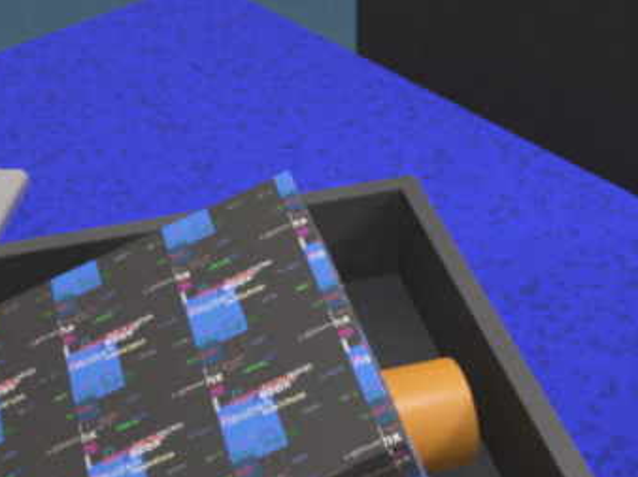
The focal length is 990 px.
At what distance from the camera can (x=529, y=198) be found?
76.2cm

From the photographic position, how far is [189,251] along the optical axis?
485mm

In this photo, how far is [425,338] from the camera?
641 millimetres

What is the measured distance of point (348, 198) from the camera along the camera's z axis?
64.1cm

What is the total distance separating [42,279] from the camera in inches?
24.29

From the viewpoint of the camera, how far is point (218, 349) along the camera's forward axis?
447mm

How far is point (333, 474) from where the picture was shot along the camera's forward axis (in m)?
0.40

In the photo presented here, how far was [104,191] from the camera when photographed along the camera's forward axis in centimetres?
77.8
